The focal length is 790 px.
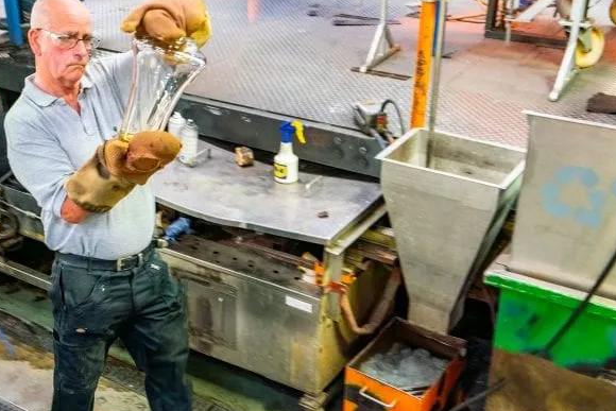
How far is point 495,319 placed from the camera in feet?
8.40

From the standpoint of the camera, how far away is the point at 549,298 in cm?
233

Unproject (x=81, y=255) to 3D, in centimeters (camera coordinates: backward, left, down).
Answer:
(-222, 65, 14)

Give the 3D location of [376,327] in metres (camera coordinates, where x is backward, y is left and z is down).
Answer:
(-3.04, -0.26, 0.47)

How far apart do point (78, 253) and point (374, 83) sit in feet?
5.51

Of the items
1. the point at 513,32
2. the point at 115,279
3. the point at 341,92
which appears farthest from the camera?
the point at 513,32

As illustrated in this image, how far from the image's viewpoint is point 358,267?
2.88 meters

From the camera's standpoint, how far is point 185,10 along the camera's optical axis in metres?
2.22

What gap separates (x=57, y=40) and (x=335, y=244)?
112 cm

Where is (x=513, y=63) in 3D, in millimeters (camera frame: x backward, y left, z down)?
(-3754, -938, -653)

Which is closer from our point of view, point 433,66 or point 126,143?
point 126,143

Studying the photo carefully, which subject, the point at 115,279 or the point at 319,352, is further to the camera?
the point at 319,352

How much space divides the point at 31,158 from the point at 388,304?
1.50 m

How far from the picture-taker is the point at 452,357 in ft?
9.77

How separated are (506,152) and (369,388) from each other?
0.94m

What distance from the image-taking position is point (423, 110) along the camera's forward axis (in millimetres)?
2731

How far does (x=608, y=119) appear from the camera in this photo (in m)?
3.03

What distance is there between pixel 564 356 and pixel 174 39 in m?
1.48

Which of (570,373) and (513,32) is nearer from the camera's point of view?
(570,373)

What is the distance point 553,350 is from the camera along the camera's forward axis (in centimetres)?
243

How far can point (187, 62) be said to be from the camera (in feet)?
7.26

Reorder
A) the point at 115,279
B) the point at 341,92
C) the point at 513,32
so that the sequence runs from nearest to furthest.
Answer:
the point at 115,279 < the point at 341,92 < the point at 513,32

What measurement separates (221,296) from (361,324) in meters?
0.56
